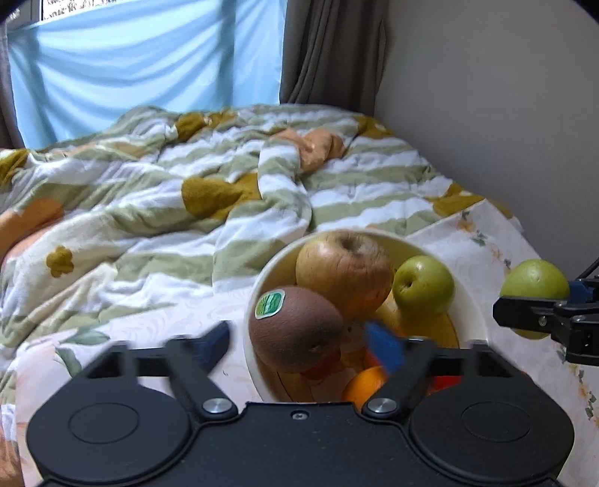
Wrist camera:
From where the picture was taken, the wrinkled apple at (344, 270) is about 0.18 m away.
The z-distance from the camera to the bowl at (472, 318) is 0.21 m.
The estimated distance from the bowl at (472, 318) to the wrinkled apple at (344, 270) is 0.13 m.
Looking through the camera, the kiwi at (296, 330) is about 0.13 m away.
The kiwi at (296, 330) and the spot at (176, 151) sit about 0.82 m from each other.
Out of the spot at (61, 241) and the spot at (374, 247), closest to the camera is the spot at (374, 247).
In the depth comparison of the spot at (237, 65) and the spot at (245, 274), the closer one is the spot at (245, 274).
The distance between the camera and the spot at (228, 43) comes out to 0.94 m.
